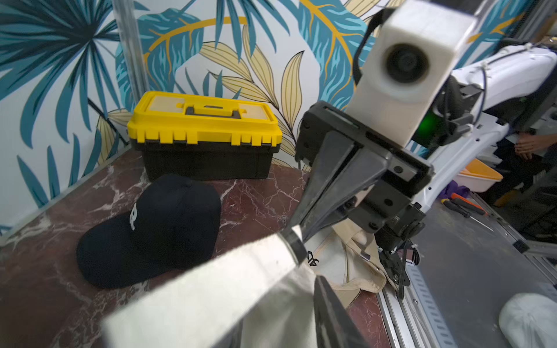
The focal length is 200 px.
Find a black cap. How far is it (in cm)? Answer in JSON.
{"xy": [161, 237], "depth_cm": 33.4}
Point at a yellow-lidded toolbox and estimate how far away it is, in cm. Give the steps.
Position in the image: (204, 138)
Edges: (129, 135), (281, 135)
Apparent size = 281 - 129 = 152 px
Actual size ~ 34.9 cm
Distance from the camera = focal length * actual size / apparent size = 200 * 34.9 / 152 = 45.9 cm
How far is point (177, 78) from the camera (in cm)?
63.0
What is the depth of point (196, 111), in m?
0.49
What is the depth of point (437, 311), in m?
0.40
